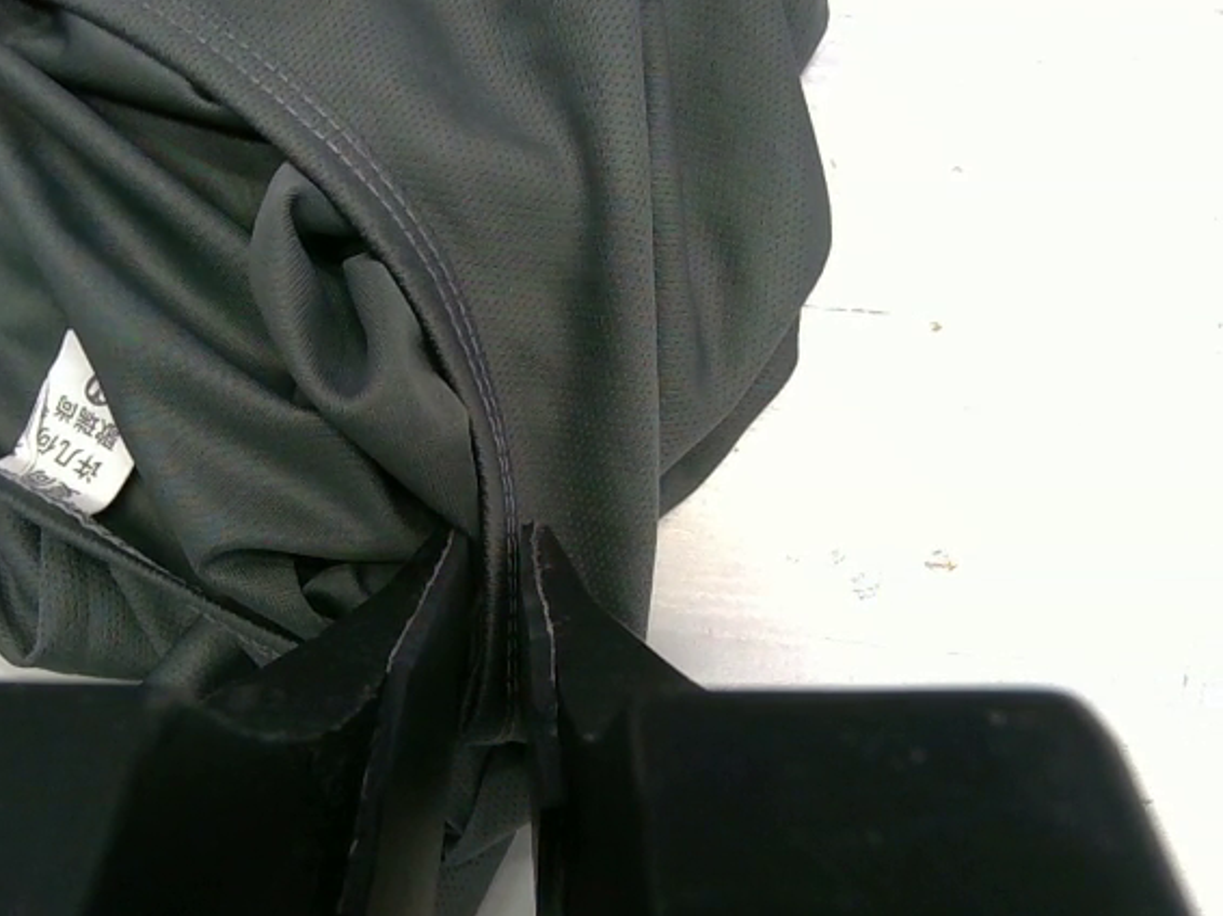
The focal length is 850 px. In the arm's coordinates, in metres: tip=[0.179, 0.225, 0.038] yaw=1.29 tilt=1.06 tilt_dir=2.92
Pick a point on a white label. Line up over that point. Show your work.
White label: at (72, 461)
Where the gripper would land: (496, 547)
Gap right in the picture ~ -0.077 m
Gap up in the picture ~ 0.014 m
Picture right, in the arm's axes = (cos(yaw), sin(yaw)) = (cos(1.29), sin(1.29)) = (0.277, 0.961)
Picture up, in the arm's axes = (-sin(yaw), cos(yaw)) = (-0.961, 0.277)
Move = gap right * picture right + gap up * picture up = -0.077 * (0.277, 0.961) + 0.014 * (-0.961, 0.277) = (-0.035, -0.070) m
New position = tip + move = (0.179, 0.225) + (-0.035, -0.070) = (0.144, 0.155) m
Distance to move = sqrt((-0.035)**2 + (-0.070)**2) = 0.078 m
Lined up before the move (within 0.02 m)? 0.078 >= 0.02, so no
